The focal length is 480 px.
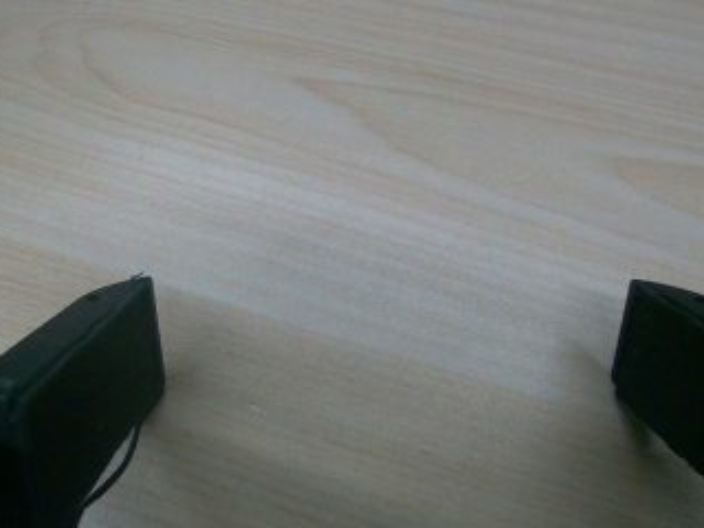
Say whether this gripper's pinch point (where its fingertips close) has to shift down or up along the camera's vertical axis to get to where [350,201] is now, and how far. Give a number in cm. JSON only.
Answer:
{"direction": "up", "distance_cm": 2.2}

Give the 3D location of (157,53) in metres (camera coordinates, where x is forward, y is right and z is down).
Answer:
(0.142, -0.058, -0.063)

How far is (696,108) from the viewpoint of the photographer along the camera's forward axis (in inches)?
5.31

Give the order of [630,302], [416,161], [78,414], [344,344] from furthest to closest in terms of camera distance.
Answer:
[416,161] > [344,344] > [630,302] > [78,414]

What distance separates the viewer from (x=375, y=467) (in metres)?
0.09

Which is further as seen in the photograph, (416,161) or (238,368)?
(416,161)

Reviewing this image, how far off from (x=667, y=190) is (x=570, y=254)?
0.03 meters

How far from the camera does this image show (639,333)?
80mm

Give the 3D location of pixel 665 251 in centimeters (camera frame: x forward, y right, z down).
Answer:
(11.4, 7.4, -0.3)

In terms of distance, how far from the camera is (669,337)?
0.07 m

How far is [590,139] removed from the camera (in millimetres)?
129

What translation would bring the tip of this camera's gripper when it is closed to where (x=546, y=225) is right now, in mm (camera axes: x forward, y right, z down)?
(4, 40, -16)

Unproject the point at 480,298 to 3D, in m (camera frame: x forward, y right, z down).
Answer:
(0.108, 0.029, 0.008)

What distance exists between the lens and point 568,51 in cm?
14.5

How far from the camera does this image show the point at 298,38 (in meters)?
0.15

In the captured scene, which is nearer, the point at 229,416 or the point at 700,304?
the point at 700,304

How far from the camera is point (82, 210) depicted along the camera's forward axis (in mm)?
116

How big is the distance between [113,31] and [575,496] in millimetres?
173

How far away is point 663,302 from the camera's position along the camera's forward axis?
0.246 ft

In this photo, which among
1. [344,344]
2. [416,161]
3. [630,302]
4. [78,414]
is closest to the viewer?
[78,414]

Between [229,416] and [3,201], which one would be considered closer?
[229,416]

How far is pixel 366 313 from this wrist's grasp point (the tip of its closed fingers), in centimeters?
0.9

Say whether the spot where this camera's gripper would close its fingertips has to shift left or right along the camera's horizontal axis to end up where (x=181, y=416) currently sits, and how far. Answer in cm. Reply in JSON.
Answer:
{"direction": "left", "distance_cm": 4.1}

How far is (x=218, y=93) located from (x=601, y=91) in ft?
0.36

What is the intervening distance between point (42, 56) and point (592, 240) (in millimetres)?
163

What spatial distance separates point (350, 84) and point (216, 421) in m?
0.10

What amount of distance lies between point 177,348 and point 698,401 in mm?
93
